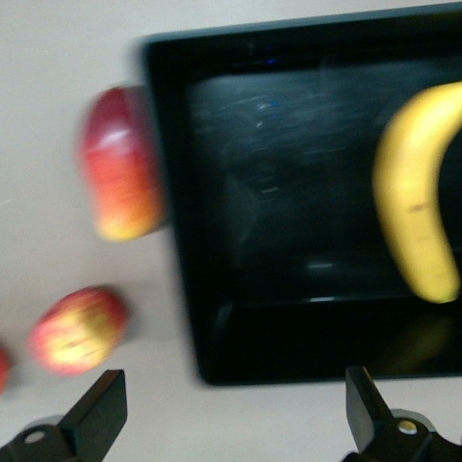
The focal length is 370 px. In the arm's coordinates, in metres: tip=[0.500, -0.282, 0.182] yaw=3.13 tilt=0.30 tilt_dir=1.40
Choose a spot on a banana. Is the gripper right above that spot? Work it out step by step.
Banana: at (418, 135)
Going straight down, the gripper lands at: (259, 225)
Error right in the image ≈ 0.121 m
Error up in the image ≈ 0.082 m
Image right, in the arm's axes = (cos(yaw), sin(yaw)) = (cos(3.13), sin(3.13)) = (-1.000, 0.012)
Image up, in the arm's axes = (-sin(yaw), cos(yaw)) = (-0.012, -1.000)
Move = error right · image right + error up · image up = 0.121 · (-1.000, 0.012) + 0.082 · (-0.012, -1.000) = (-0.122, -0.081) m
Target = tip + move = (0.500, -0.282) + (-0.122, -0.081) = (0.378, -0.363) m
Distance to move = √((-0.122)² + (-0.081)²) = 0.146 m
Lined up (within 0.02 m)? 0.146 ≥ 0.02, so no
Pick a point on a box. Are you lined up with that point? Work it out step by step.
Box: at (272, 113)
Going straight down, the gripper lands at: (259, 225)
Error right in the image ≈ 0.013 m
Error up in the image ≈ 0.097 m
Image right, in the arm's axes = (cos(yaw), sin(yaw)) = (cos(3.13), sin(3.13)) = (-1.000, 0.012)
Image up, in the arm's axes = (-sin(yaw), cos(yaw)) = (-0.012, -1.000)
Move = error right · image right + error up · image up = 0.013 · (-1.000, 0.012) + 0.097 · (-0.012, -1.000) = (-0.014, -0.097) m
Target = tip + move = (0.500, -0.282) + (-0.014, -0.097) = (0.486, -0.379) m
Distance to move = √((-0.014)² + (-0.097)²) = 0.098 m
Lined up (within 0.02 m)? 0.098 ≥ 0.02, so no
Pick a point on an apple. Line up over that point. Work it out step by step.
Apple: at (76, 336)
Going straight down, the gripper lands at: (259, 225)
Error right in the image ≈ -0.155 m
Error up in the image ≈ -0.078 m
Image right, in the arm's axes = (cos(yaw), sin(yaw)) = (cos(3.13), sin(3.13)) = (-1.000, 0.012)
Image up, in the arm's axes = (-sin(yaw), cos(yaw)) = (-0.012, -1.000)
Move = error right · image right + error up · image up = -0.155 · (-1.000, 0.012) + (-0.078) · (-0.012, -1.000) = (0.156, 0.076) m
Target = tip + move = (0.500, -0.282) + (0.156, 0.076) = (0.656, -0.206) m
Distance to move = √(0.156² + 0.076²) = 0.174 m
Lined up before moving (within 0.02 m)? 0.174 ≥ 0.02, so no
